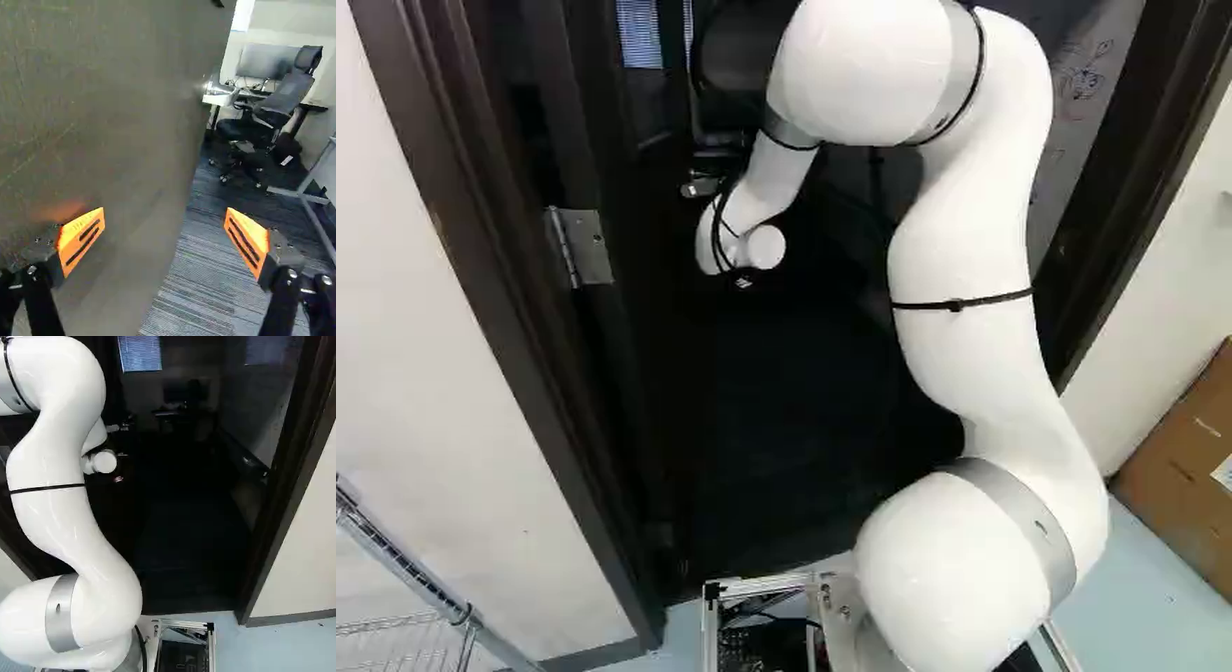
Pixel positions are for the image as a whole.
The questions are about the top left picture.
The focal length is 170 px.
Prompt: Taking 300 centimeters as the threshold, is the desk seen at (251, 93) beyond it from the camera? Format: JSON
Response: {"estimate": false}

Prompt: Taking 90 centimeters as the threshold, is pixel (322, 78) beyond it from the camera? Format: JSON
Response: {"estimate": true}

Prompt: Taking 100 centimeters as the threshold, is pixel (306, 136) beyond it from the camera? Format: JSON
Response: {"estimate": true}

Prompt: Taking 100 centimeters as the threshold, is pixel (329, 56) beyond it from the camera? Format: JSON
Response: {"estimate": true}

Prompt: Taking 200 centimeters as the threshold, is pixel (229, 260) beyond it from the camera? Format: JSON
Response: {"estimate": false}

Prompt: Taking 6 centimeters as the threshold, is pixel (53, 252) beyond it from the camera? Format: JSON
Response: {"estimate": true}

